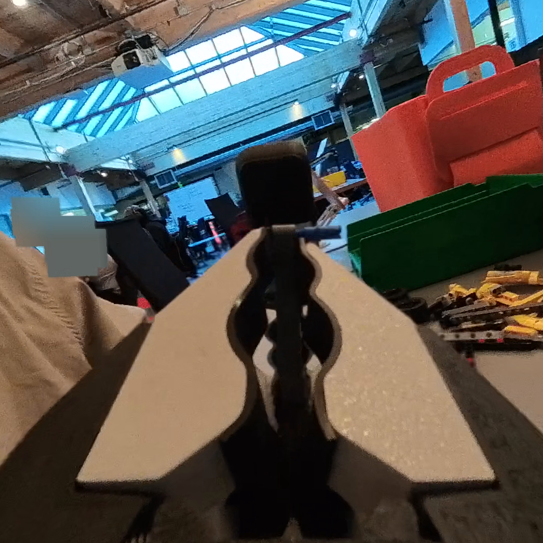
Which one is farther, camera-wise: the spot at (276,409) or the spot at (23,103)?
The spot at (23,103) is further away.
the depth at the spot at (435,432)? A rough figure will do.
About 7 centimetres.
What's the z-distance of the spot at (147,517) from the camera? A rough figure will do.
6 centimetres or so.
